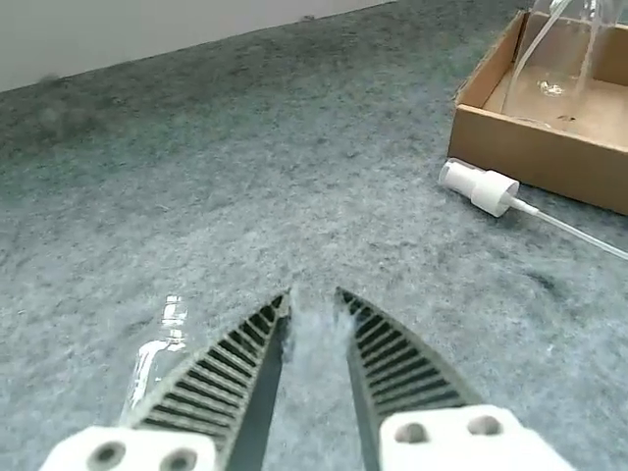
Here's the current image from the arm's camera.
How far away does the point at (472, 46) sit from the point where this was shot, in mm? Reply in plain English. -> Close to 420 mm.
From the bare bottle at (158, 353), how far is the point at (478, 142), in mm? Reply in plain English. -> My estimate is 222 mm.
If I'm looking through this camera, how far away is the bare bottle at (158, 353), in mm? Reply in plain English. -> The bare bottle at (158, 353) sits about 216 mm away.
